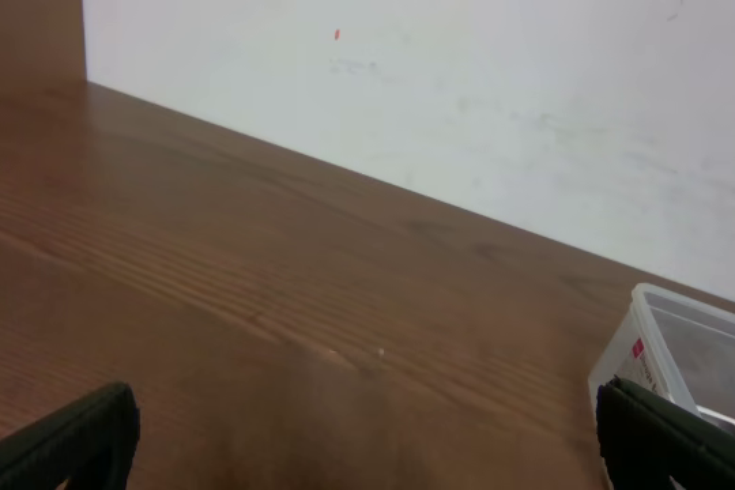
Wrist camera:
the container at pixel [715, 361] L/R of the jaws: right
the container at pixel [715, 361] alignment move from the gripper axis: right: 27.6cm and down: 17.6cm
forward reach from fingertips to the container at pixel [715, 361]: 21.7cm
